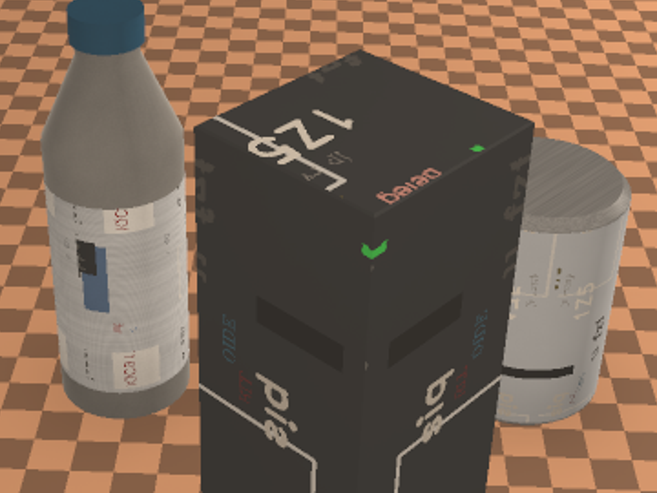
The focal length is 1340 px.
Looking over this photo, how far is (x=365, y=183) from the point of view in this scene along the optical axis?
38.5 centimetres

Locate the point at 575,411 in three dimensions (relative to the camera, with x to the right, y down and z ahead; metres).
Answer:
(0.110, 0.073, 0.602)

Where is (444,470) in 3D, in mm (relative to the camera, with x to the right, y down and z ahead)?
(40, 78, 473)

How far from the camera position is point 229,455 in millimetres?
473

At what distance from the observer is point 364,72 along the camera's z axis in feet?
1.455

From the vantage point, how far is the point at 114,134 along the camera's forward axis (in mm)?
521

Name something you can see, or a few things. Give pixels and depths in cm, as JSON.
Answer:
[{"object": "box", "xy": [351, 344], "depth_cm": 40.1}, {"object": "bottle", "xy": [117, 218], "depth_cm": 53.6}]

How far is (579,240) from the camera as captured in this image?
0.542 meters

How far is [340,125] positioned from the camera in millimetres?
413

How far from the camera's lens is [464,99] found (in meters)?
0.430

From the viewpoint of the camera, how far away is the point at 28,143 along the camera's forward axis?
0.792 m
